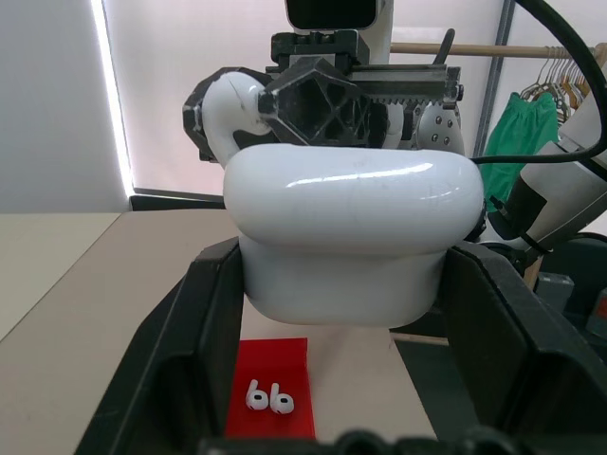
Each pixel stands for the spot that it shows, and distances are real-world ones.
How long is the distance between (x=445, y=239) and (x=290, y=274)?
0.04m

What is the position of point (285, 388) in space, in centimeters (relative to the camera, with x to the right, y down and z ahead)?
(-1.5, 13.1, 30.7)

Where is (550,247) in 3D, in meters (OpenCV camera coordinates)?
(0.216, 0.015, 0.322)

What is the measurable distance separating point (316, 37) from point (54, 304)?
432 mm

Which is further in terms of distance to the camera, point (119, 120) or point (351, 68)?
point (119, 120)

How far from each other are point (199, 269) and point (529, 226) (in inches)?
12.83

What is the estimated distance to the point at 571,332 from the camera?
0.201 ft

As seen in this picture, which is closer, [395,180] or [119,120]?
[395,180]

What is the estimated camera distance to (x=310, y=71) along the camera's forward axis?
10.4cm

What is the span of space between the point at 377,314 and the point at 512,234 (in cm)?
29.2

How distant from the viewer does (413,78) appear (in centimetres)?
13.4

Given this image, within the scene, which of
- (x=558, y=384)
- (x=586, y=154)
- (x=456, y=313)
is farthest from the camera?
(x=586, y=154)

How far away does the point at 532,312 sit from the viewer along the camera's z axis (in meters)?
0.06

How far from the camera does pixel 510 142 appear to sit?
1010mm

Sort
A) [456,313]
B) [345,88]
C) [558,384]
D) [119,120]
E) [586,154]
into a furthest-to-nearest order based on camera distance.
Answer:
[119,120] → [586,154] → [345,88] → [456,313] → [558,384]

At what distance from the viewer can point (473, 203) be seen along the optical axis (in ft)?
0.25

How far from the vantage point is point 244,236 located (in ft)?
0.30

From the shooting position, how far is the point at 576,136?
0.29 meters

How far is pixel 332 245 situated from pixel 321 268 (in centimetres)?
1.2

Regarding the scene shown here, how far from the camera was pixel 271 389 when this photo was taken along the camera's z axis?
0.992 feet

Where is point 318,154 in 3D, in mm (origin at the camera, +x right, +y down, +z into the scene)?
(3, -16, 78)
